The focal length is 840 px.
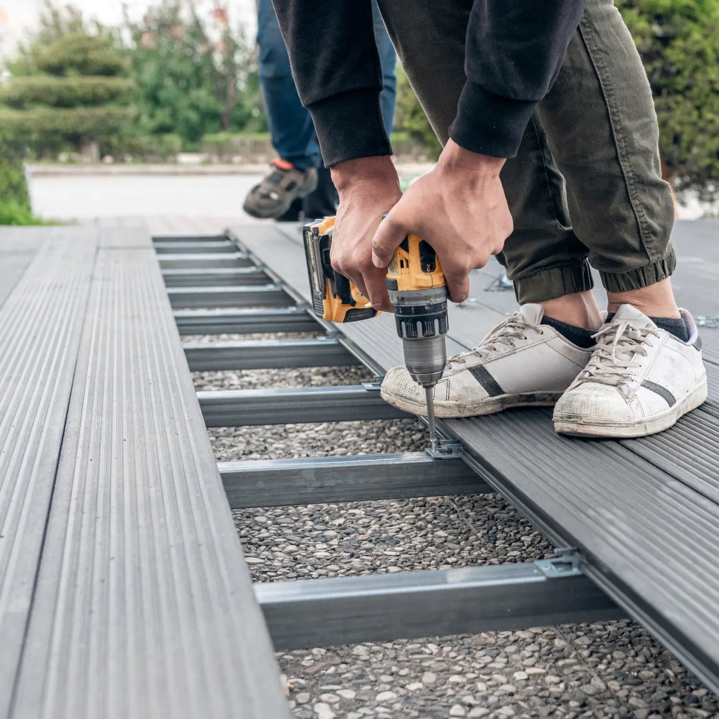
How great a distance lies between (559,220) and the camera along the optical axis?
66.2 inches

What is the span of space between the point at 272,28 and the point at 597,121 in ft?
9.50

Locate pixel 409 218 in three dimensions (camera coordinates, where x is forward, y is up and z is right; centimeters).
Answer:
(120, 20, 7)

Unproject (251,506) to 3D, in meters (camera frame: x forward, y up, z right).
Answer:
(1.42, -0.25, -0.18)

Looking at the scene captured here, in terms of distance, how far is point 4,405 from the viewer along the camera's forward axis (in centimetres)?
162

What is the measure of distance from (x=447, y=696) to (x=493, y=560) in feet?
1.35

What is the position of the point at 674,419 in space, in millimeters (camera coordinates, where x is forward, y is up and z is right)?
(1497, -106, 561)

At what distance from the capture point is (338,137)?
1393mm

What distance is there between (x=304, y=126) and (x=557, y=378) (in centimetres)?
292

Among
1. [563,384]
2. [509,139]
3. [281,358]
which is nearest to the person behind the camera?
[509,139]

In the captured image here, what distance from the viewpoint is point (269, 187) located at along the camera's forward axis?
4352mm

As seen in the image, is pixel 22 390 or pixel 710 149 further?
pixel 710 149

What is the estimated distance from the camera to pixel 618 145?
1.48 meters

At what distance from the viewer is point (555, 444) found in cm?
144

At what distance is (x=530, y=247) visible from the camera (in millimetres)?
1667

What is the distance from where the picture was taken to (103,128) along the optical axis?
16.9 meters

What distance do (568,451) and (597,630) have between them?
285 mm

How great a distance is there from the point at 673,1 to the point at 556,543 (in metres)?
5.43

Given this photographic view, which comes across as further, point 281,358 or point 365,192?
point 281,358

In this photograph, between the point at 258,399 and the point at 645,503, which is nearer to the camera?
the point at 645,503

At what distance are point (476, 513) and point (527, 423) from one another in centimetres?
28

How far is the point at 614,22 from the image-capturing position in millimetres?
1502

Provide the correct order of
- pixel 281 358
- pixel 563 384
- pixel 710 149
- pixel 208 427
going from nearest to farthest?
pixel 563 384, pixel 208 427, pixel 281 358, pixel 710 149
